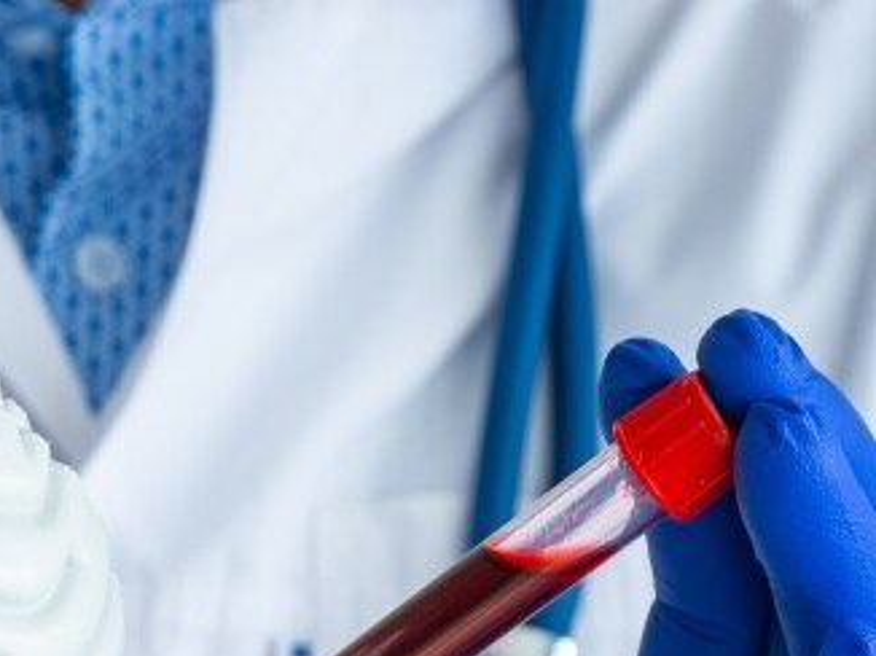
the red vial cap at (678,447) width (real) (millimetres):
18
the glass test tube at (450,622) camera distance (millimetres):
557
